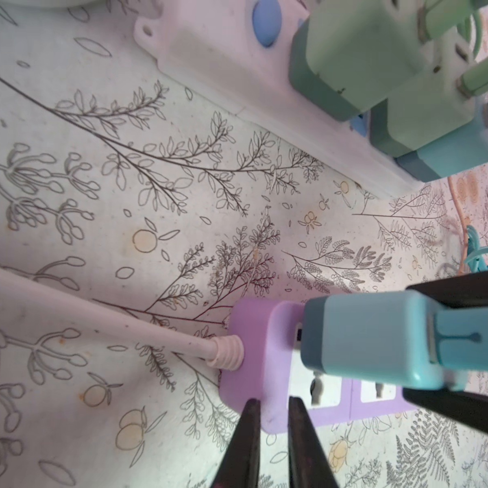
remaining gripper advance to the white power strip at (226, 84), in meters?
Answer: 0.070 m
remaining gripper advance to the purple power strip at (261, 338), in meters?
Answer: 0.014 m
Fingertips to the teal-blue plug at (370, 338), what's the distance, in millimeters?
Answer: 41 mm
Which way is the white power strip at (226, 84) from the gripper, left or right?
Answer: left
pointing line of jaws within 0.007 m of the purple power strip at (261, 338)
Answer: nope
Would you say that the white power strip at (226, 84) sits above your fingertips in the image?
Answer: yep
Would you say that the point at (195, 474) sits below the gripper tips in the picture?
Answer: yep
